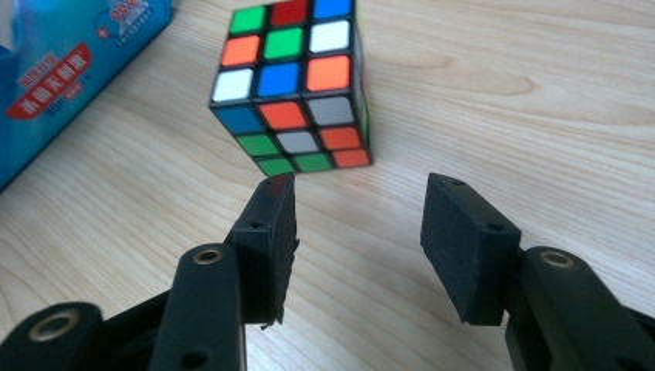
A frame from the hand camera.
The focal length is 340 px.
- What's the additional depth of the blue tissue pack near (70, 70) compared with the spot at pixel (427, 138)?
- 5.1 cm.
- What's the depth of the spot at pixel (91, 243) in this frame?
- 18.1 cm.
- Which sits closer to the camera, the puzzle cube near (294, 85) or the spot at pixel (578, 95), in this frame?
- The puzzle cube near (294, 85).
- How far away does the spot at pixel (274, 282) sit from the point where this was shot?
- 7.4 cm.
- Please tell me the depth of the spot at pixel (116, 107) as seen from the camera.
- 22.7 cm.
- Please tell me the depth of the spot at pixel (431, 74) as seen from the camera.
- 17.9 cm.
- From where this photo was taken, how far away is the spot at pixel (170, 226)?
- 17.5 cm.
